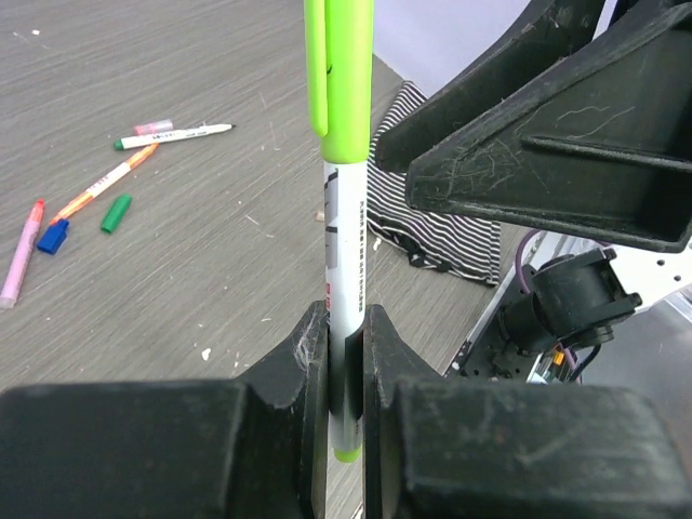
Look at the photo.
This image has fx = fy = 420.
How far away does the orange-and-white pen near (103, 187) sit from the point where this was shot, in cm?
41.1cm

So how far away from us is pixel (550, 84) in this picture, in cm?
11.0cm

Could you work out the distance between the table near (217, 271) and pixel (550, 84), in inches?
14.3in

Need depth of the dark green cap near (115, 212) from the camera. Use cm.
40.1cm

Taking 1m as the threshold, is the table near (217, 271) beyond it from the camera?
No

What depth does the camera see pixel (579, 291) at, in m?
0.391m

